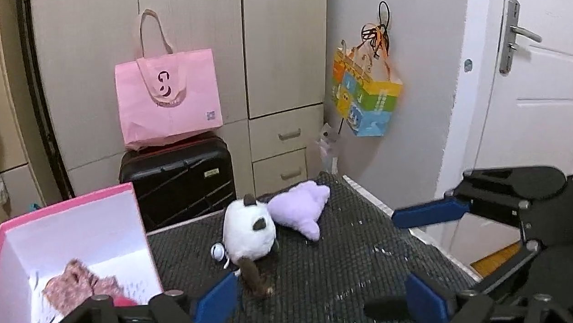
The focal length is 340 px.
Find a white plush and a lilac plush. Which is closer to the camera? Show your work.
White plush: at (250, 233), depth ≈ 40.9 cm
Lilac plush: at (302, 208), depth ≈ 47.9 cm
Depths: 40.9 < 47.9
Closer: white plush
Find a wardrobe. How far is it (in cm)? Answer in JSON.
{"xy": [177, 4], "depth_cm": 88.7}
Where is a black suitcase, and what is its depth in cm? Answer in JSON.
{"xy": [181, 178], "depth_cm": 95.8}
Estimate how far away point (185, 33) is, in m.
0.95
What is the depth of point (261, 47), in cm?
113.0
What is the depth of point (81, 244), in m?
0.37
